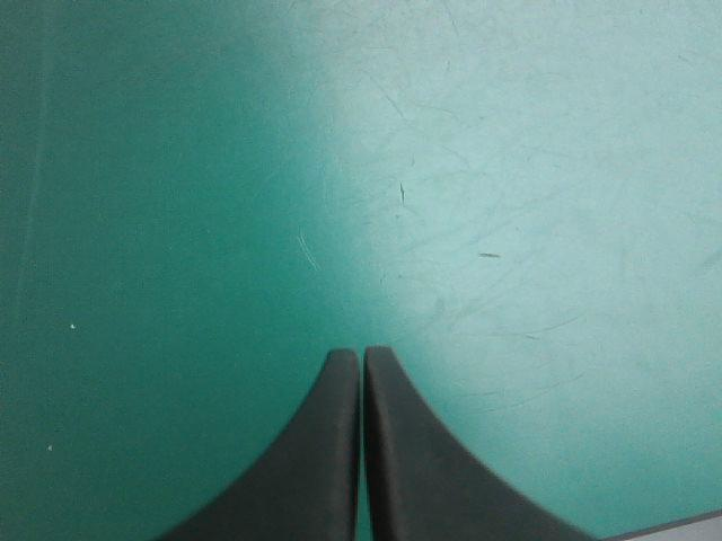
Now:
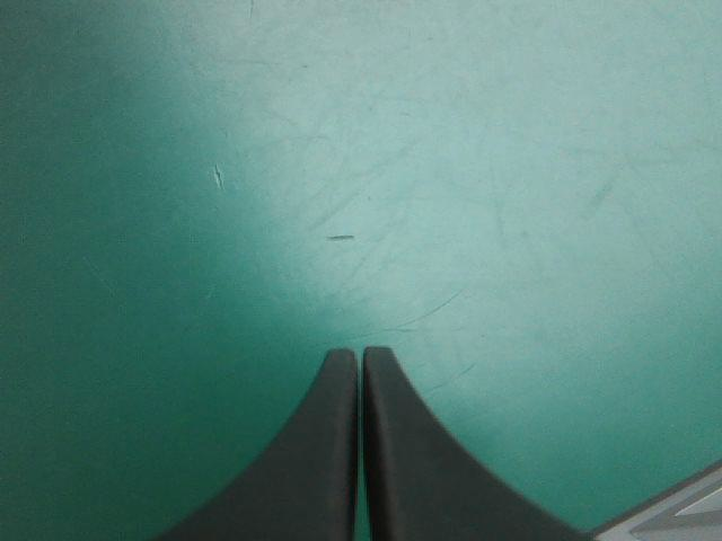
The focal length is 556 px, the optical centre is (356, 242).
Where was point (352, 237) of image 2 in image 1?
[498, 256]
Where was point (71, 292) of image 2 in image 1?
[285, 261]
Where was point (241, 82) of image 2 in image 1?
[431, 124]
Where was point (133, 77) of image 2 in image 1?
[351, 109]
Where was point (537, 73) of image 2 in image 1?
[674, 149]
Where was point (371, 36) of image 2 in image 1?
[539, 101]
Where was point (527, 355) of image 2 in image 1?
[628, 376]
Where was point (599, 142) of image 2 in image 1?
[719, 214]
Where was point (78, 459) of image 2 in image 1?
[273, 382]
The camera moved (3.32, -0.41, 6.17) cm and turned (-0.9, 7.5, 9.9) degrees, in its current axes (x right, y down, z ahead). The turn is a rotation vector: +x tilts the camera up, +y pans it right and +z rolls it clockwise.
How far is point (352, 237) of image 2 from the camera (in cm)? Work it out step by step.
Match in image 1: (498, 256)
Lens distortion: small
Without the rotation = (498, 256) rotated by (0.9, -7.5, -9.9) degrees = (422, 229)
Disparity in x = 422 - 352 = 70 px
Pixels from centre = 422 - 356 = 66 px
Depth = (focal length * move right - pixels from centre * move ahead) / disparity = (556 * 3.32 - 66 * 6.17) / 70 = (1845.92 - 407.22) / 70 = 1438.7 / 70 = 20.6 cm
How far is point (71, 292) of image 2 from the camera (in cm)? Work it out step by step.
Match in image 1: (285, 261)
Lens distortion: small
Without the rotation = (285, 261) rotated by (0.9, -7.5, -9.9) degrees = (213, 271)
Disparity in x = 213 - 71 = 142 px
Pixels from centre = 213 - 356 = -143 px
Depth = (focal length * move right - pixels from centre * move ahead) / disparity = (556 * 3.32 - (-143) * 6.17) / 142 = (1845.92 - (-882.31)) / 142 = 2728.23 / 142 = 19.2 cm
